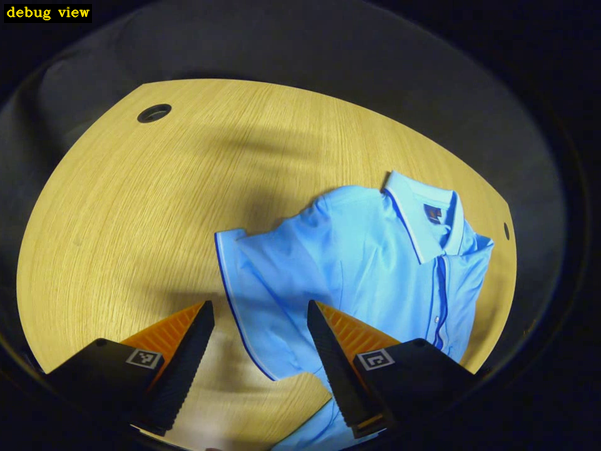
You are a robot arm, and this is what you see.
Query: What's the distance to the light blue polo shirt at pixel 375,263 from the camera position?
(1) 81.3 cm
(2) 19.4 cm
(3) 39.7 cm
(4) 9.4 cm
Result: 2
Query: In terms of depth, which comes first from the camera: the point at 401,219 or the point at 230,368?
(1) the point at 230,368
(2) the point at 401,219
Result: 1
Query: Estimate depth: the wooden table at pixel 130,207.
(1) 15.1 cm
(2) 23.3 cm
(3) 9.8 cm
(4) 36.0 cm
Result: 1
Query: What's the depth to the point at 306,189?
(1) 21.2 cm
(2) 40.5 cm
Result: 1
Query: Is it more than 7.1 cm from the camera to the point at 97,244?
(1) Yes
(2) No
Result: 1
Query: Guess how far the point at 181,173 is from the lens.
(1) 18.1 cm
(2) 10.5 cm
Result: 1
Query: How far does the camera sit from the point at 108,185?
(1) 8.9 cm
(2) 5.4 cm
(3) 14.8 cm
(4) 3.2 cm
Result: 3
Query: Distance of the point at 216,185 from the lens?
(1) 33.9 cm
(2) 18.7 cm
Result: 2
